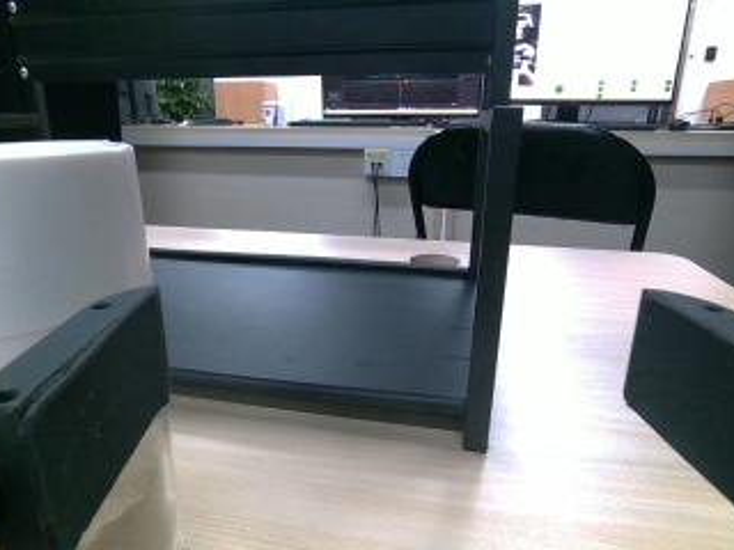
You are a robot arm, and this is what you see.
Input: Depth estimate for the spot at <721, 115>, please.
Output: 1.75 metres
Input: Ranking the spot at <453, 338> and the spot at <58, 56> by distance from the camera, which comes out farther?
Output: the spot at <58, 56>
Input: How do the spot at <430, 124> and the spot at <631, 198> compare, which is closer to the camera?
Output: the spot at <631, 198>
